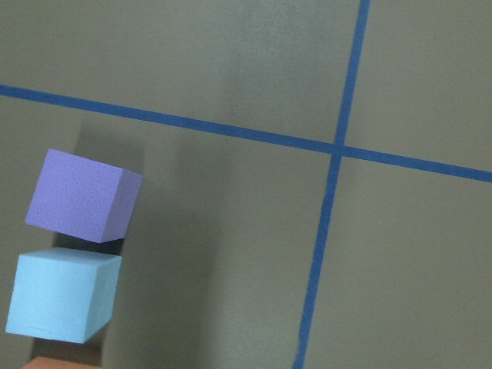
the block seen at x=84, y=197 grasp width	79mm.
